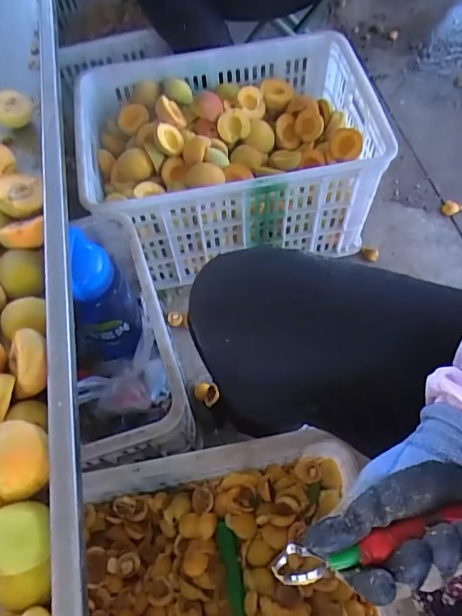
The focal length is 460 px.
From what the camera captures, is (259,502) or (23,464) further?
(259,502)

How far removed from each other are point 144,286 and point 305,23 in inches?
42.37

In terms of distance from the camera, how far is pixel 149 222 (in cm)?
79.0

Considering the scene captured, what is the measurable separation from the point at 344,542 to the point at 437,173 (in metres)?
1.061

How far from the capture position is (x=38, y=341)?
41.4cm

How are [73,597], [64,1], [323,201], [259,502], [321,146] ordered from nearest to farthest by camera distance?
[73,597] < [259,502] < [323,201] < [321,146] < [64,1]

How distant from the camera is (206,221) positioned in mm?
844

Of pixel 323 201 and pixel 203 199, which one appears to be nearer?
pixel 203 199

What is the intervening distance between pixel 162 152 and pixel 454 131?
83.4cm

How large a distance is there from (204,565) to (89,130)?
2.356 ft

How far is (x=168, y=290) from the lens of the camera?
3.160 ft

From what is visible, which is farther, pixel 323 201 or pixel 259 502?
pixel 323 201

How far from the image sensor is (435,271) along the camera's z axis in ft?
3.158

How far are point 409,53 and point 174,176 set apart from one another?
101.1 centimetres

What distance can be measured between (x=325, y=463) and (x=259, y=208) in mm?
462

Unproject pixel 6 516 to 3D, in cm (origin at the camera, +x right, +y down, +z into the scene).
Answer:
(-17.5, 16.2, 35.5)

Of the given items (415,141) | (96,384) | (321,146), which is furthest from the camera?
(415,141)

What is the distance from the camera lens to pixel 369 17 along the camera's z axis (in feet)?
4.865

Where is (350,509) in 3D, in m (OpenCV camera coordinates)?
(0.079, 0.133, 0.301)

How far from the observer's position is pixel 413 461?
1.013 ft

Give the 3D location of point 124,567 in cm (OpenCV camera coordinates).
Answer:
(-13.4, 32.5, 56.9)

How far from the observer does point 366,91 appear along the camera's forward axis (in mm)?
872

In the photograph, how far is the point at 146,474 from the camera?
1.755ft
